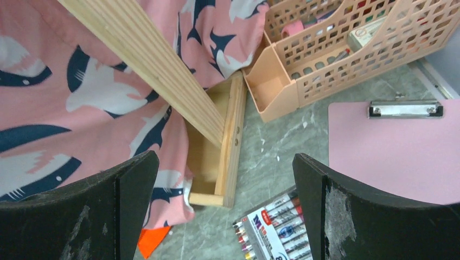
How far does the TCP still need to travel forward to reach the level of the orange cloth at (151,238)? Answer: 1.3 inches
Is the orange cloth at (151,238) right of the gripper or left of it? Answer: left
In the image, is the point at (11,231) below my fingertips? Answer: yes
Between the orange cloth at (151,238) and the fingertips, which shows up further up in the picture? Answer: the fingertips
